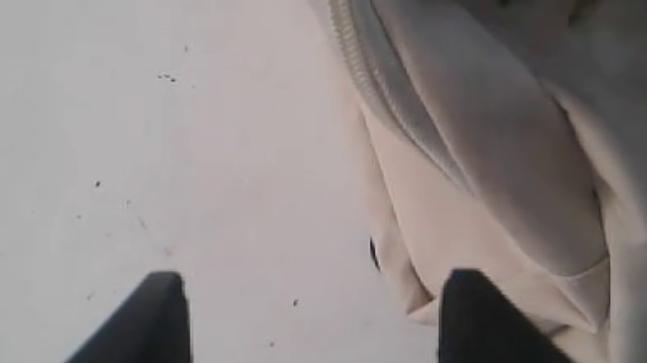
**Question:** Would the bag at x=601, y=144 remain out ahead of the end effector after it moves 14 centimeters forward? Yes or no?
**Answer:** No

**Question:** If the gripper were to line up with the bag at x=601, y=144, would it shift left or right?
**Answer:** Right, as far as I can tell.

